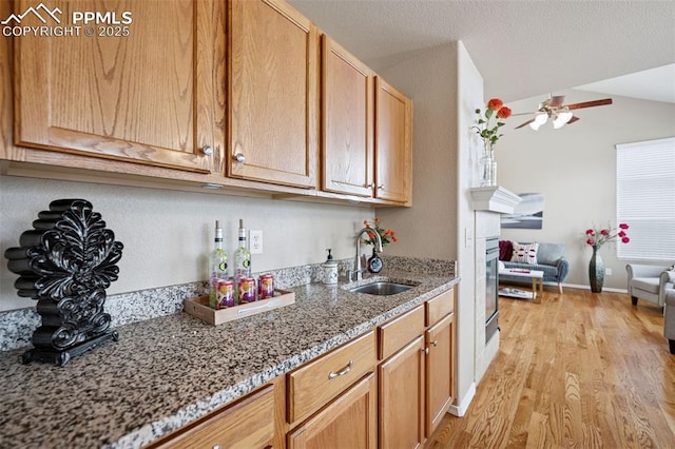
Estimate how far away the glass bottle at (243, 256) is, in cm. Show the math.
Opposite edges: (242, 219), (242, 303)
Physical size: about 36.1 cm
Size in pixels = 303 - 219 = 84 px
Focal length: about 310 px
Depth = focal length * physical size / size in pixels = 310 * 36.1 / 84 = 133.2 cm
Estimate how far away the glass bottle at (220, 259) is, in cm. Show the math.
Opposite edges: (217, 220), (216, 308)
Physical size: about 36.2 cm
Size in pixels = sqrt((217 - 216)^2 + (308 - 220)^2) = 88 px
Depth = focal length * physical size / size in pixels = 310 * 36.2 / 88 = 127.5 cm
